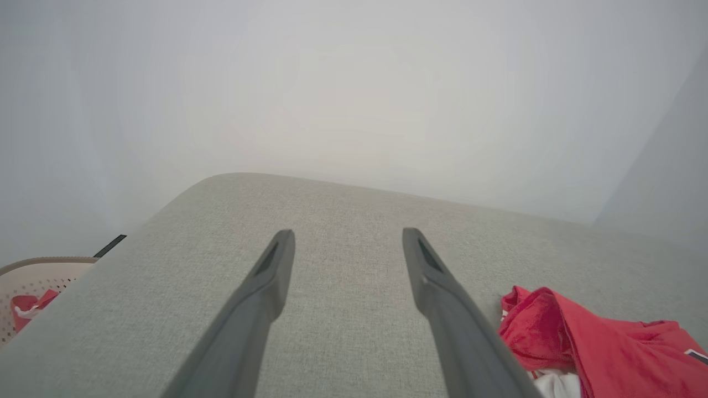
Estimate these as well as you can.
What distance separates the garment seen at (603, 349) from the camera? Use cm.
20.9 cm.
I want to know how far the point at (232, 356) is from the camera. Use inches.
It's about 2.3 in away.
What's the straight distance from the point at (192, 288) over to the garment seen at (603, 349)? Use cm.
37.3 cm or so.
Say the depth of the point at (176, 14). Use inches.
The depth is 21.0 in.
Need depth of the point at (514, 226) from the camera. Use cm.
Depth: 44.6 cm.
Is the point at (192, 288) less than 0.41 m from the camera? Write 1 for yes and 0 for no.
1
